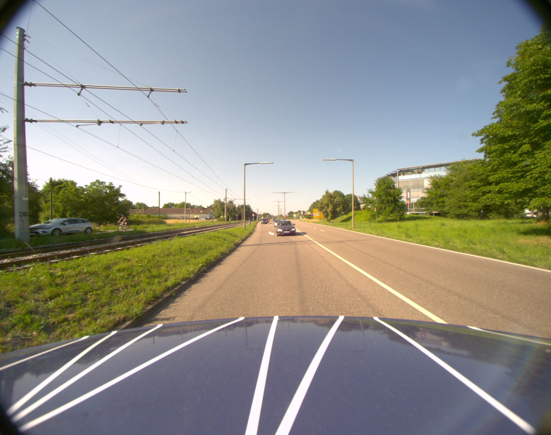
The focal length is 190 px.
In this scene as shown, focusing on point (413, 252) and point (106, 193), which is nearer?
point (413, 252)

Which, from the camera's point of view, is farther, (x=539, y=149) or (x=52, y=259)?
(x=539, y=149)

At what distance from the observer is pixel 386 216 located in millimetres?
38355

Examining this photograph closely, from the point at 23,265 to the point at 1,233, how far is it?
46.3 feet

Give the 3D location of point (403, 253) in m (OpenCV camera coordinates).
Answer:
(5.57, 1.48, 8.46)

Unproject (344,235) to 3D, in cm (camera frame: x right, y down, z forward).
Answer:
(598, 141, 1707)

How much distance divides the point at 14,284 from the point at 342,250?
10.1 meters

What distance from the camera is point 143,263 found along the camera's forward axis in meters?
5.31

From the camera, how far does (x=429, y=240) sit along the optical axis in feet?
36.6

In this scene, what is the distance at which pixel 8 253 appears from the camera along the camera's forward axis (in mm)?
8028

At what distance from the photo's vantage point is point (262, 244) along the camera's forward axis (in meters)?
13.3

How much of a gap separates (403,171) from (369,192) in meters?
25.6

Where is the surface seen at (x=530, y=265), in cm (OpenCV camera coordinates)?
(762, 136, 581)

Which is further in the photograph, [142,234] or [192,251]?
[142,234]

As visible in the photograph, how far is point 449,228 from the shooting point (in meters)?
16.3

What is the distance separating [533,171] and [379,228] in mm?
13394

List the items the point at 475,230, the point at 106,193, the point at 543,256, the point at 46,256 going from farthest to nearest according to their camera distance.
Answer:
1. the point at 106,193
2. the point at 475,230
3. the point at 46,256
4. the point at 543,256

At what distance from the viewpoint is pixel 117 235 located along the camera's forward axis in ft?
46.0

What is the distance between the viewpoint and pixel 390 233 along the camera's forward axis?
15920 millimetres

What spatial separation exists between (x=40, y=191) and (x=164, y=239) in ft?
43.0

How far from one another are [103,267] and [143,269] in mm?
781

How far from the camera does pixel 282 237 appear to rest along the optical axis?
17714 mm

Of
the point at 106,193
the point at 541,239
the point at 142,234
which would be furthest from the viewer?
the point at 106,193
